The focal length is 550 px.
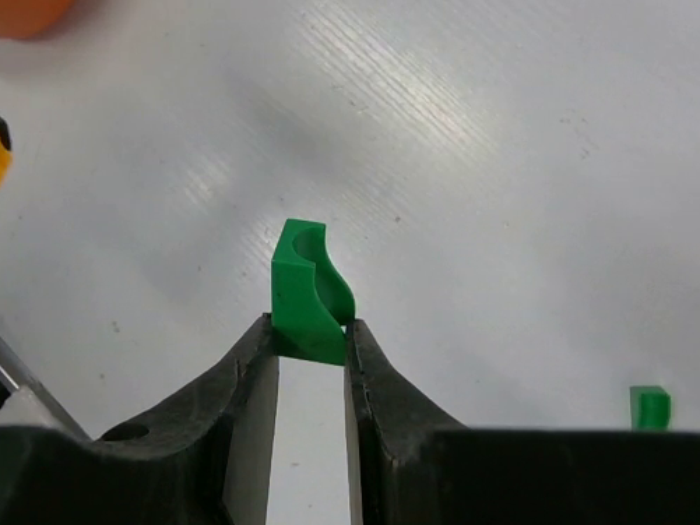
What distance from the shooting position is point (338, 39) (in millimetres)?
343

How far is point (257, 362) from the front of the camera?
0.359ft

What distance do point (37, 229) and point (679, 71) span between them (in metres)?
0.439

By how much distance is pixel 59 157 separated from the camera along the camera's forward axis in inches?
15.79

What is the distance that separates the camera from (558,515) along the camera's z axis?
3.1cm

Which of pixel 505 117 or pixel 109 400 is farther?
pixel 109 400

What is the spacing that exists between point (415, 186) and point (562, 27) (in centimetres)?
12.0

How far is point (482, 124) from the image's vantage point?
32.5 centimetres

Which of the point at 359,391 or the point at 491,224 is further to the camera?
the point at 491,224

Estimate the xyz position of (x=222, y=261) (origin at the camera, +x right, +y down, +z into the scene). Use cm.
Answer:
(-8.7, 0.0, 37.3)

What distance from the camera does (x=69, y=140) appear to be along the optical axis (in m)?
0.398

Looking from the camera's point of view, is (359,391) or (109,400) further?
(109,400)

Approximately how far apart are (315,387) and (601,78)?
286mm

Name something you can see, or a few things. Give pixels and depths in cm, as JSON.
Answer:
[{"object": "green brick", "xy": [310, 286], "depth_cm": 12.2}]

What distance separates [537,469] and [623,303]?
0.315 metres

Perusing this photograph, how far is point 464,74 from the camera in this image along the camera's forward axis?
326 millimetres

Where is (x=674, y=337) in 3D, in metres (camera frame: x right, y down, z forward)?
(0.179, 0.041, 0.307)

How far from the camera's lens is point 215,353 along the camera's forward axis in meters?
0.379
